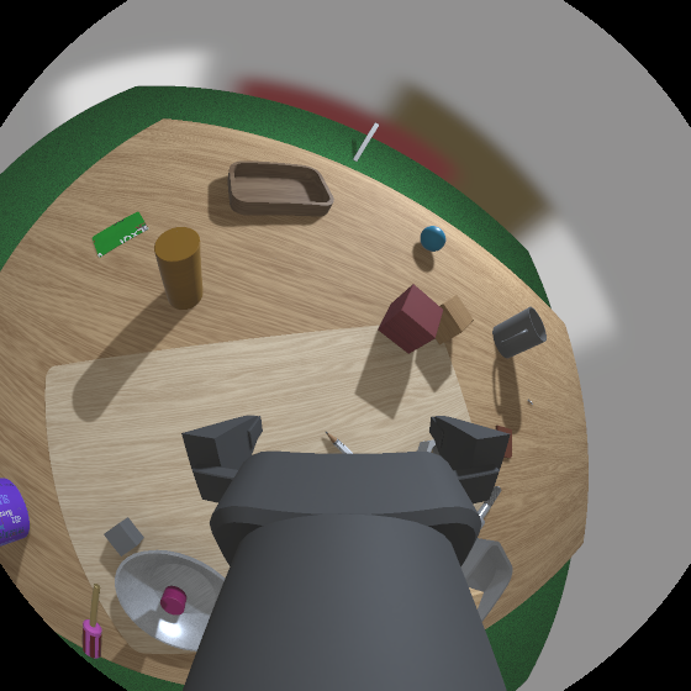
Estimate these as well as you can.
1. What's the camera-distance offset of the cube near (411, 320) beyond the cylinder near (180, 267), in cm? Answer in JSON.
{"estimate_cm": 12.5}
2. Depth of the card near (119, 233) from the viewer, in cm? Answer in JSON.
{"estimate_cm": 23.7}
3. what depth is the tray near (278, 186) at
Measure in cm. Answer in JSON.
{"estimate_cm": 39.3}
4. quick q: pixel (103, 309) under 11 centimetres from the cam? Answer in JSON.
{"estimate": false}
